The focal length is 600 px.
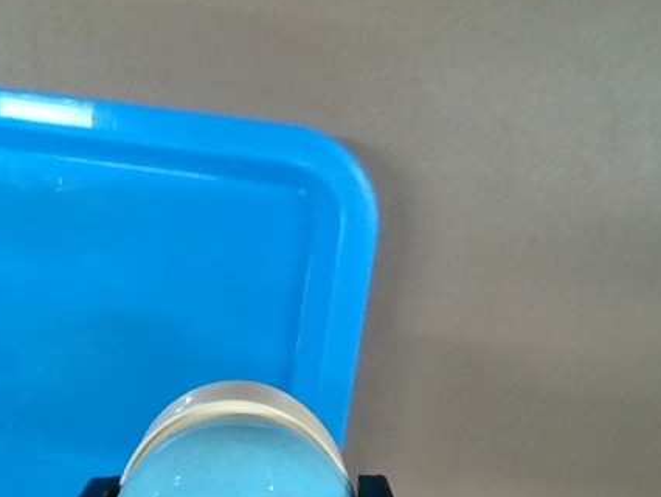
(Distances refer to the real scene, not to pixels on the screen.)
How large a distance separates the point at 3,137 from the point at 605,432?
0.29 m

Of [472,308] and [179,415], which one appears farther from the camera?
[472,308]

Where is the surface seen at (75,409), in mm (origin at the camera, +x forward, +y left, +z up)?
(268, 120, -75)

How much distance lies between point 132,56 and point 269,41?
58 mm

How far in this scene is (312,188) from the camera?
0.24 meters

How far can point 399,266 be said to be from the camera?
260 mm

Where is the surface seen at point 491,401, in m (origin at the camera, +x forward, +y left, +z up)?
(0.268, -0.070, -0.068)

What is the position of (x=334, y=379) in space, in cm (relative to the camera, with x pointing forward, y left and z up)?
(23.5, -0.1, -5.2)

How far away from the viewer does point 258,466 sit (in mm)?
123

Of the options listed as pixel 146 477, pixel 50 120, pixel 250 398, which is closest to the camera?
pixel 146 477

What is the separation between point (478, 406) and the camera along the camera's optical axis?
0.882 feet

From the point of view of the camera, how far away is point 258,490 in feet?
0.39

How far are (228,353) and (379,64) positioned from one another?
0.14 metres

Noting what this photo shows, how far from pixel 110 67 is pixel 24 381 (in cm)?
14.9

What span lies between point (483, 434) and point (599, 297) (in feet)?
0.25

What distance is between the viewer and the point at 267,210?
0.25 meters

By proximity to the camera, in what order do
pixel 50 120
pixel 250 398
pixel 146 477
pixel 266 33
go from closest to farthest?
1. pixel 146 477
2. pixel 250 398
3. pixel 50 120
4. pixel 266 33

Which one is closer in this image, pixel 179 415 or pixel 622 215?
pixel 179 415

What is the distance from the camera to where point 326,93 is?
0.25 meters

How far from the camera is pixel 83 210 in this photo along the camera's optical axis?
0.837ft

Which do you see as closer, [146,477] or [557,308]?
[146,477]

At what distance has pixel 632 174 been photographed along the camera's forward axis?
0.836ft

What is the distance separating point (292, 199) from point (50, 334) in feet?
0.42
